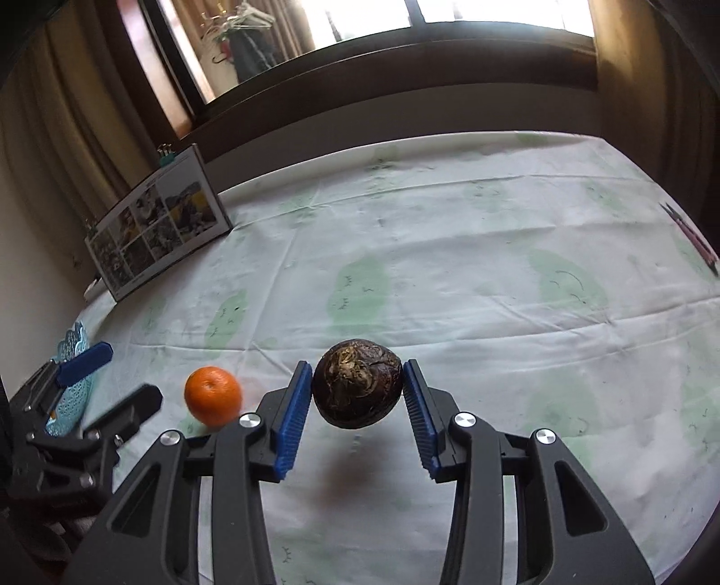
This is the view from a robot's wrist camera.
<question>How far into the scene is the spot at pixel (266, 438), counting from the camera? Tell me briefly.</question>
<answer>Roughly 7.3 cm from the viewpoint.</answer>
<question>How far is the spot at pixel (459, 354) from me, looking through this camera? Tell me briefly.</question>
<answer>It's roughly 14.5 cm from the lens.</answer>
<question>Please tell me whether the spot at pixel (158, 464) or the spot at pixel (256, 327) is farther from the camera. Tell me briefly.</question>
<answer>The spot at pixel (256, 327) is further.</answer>
<question>Camera-to-spot at pixel (476, 73) range? Tell me briefly.</question>
<answer>Its depth is about 41.7 cm.</answer>
